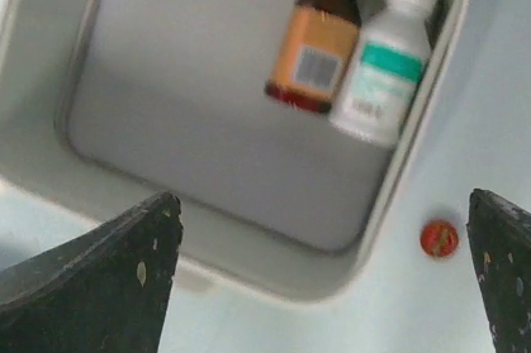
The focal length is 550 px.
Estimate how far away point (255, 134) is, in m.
0.383
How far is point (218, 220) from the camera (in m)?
0.378
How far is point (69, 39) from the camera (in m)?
0.386
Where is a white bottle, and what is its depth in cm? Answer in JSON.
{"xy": [393, 51], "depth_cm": 32.0}
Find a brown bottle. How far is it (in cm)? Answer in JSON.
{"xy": [326, 19], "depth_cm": 32.5}
